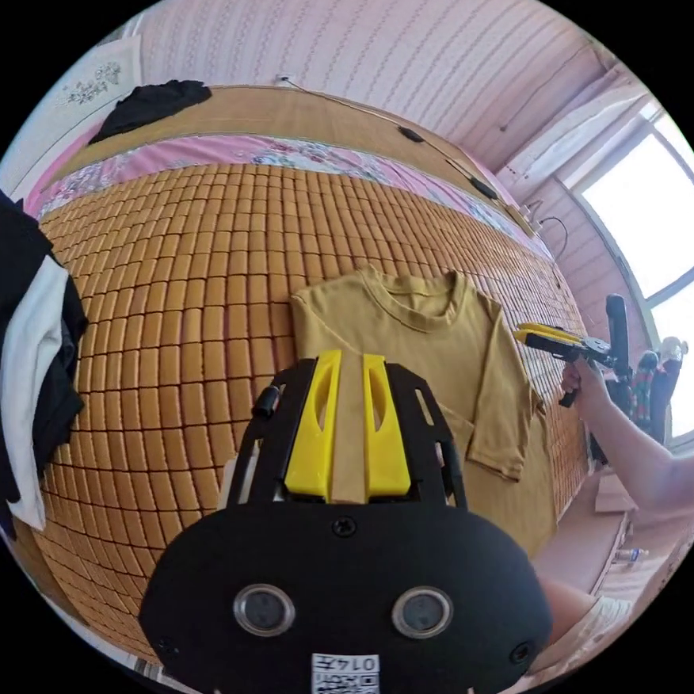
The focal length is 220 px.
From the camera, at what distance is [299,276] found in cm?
30.9

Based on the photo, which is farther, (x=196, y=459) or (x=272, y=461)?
(x=196, y=459)

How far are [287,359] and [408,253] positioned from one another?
314 millimetres

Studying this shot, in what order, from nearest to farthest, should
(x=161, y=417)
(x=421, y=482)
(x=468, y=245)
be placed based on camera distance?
(x=421, y=482) → (x=161, y=417) → (x=468, y=245)

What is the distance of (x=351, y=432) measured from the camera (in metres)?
0.255

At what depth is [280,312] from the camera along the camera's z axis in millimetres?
280

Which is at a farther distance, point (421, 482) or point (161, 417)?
point (161, 417)

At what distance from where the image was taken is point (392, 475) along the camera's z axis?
0.062m

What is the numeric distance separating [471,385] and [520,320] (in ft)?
1.106

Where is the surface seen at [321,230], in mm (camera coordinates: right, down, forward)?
(-46, -204, 359)

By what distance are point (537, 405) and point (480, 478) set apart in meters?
0.269

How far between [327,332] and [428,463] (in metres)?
0.236

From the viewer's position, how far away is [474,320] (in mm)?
412

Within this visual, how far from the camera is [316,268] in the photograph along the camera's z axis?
1.064 feet

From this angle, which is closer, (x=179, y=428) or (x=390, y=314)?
(x=179, y=428)

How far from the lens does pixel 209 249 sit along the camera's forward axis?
27.4 centimetres

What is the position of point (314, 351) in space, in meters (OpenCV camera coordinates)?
(-0.040, 0.005, 0.272)

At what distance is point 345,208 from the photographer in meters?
0.403

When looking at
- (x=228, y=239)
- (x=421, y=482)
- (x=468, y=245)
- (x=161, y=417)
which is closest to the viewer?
(x=421, y=482)

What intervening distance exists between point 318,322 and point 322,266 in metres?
0.101

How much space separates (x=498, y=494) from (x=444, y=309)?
1.190 feet

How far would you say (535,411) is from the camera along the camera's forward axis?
1.282 feet

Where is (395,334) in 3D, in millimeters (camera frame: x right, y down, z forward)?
(73, -19, 329)
